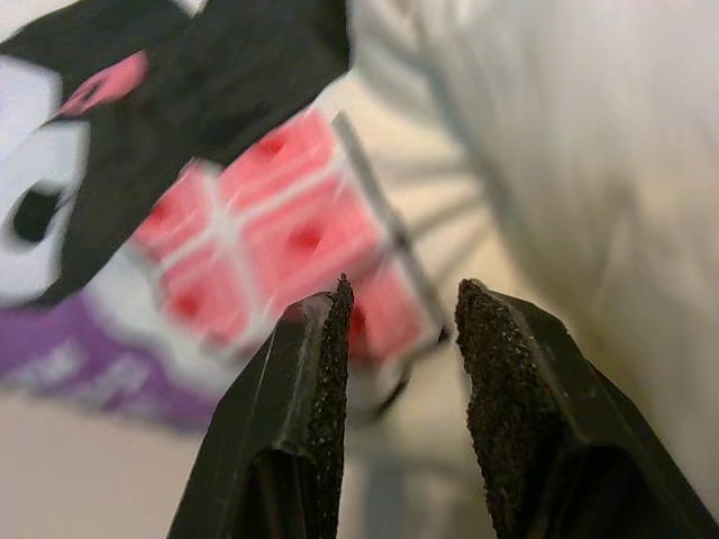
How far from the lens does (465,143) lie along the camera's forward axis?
0.381 feet

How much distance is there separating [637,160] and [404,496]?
0.416ft

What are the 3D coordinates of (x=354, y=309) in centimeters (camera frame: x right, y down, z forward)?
(-0.2, 1.2, 12.2)

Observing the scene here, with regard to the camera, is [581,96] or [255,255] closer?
[581,96]

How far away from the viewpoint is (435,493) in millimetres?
150

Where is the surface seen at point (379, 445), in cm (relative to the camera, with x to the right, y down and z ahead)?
(0.6, 5.6, 14.0)

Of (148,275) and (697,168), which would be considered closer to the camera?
(697,168)

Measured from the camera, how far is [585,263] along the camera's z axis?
0.293 ft

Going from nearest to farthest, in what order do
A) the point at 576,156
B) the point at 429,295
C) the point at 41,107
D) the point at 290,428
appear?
1. the point at 290,428
2. the point at 576,156
3. the point at 429,295
4. the point at 41,107

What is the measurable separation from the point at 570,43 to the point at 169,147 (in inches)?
4.52

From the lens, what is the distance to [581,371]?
68mm

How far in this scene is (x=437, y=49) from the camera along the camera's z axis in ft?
0.363

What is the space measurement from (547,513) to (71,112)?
0.183m

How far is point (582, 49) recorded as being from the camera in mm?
79

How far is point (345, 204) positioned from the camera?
125mm

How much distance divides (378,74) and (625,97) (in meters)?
0.072

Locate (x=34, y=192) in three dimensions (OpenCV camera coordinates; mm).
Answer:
(-107, -24, 148)

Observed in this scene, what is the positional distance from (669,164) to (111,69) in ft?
0.601

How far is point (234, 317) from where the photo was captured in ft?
0.414

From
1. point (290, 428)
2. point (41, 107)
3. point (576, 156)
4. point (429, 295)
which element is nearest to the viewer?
point (290, 428)

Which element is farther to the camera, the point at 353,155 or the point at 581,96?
the point at 353,155

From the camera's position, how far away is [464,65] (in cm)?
10.4

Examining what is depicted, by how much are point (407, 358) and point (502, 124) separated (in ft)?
0.209
